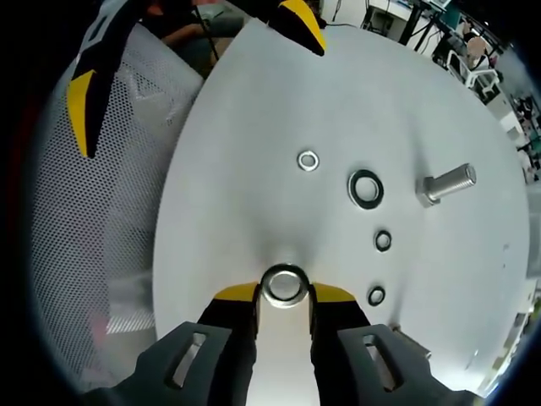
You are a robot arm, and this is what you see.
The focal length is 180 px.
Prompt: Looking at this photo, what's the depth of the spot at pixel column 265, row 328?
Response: 0.124 meters

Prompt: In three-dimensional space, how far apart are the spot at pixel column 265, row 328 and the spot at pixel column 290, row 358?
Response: 0.040 meters

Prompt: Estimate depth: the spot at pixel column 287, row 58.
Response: 0.180 meters

